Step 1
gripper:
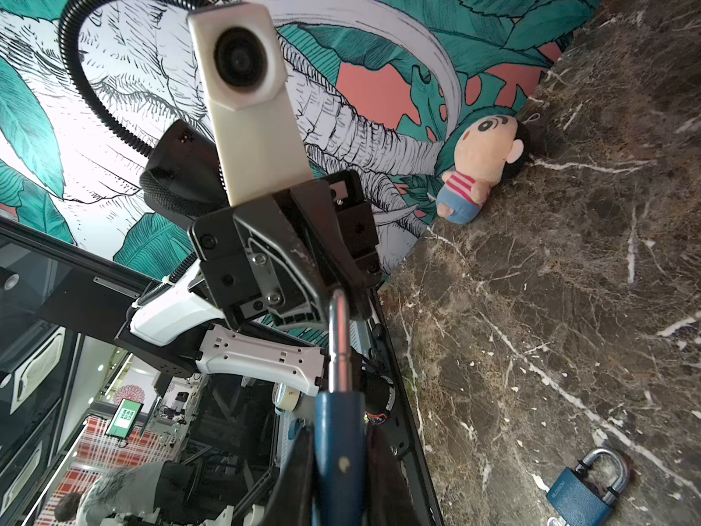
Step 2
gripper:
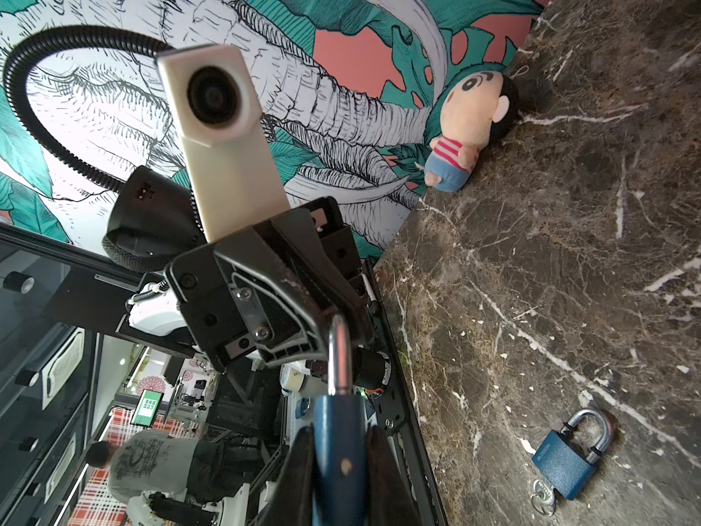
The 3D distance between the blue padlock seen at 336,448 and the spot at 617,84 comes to 0.472 metres.
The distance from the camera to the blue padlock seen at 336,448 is 0.069 metres.
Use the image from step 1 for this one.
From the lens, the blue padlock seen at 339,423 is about 0.072 metres away.
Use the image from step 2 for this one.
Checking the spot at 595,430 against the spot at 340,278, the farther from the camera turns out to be the spot at 595,430.
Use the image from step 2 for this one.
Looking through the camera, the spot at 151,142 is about 0.573 metres away.
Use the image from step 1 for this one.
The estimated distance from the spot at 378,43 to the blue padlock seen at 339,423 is 0.625 metres.
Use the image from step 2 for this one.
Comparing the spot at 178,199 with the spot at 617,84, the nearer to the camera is the spot at 178,199.
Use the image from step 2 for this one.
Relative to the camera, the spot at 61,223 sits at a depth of 0.640 metres.
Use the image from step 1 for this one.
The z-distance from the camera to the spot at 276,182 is 0.164 metres.
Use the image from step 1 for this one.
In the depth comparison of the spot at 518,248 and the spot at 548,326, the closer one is the spot at 548,326.
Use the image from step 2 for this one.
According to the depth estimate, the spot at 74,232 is 0.655 metres from the camera.
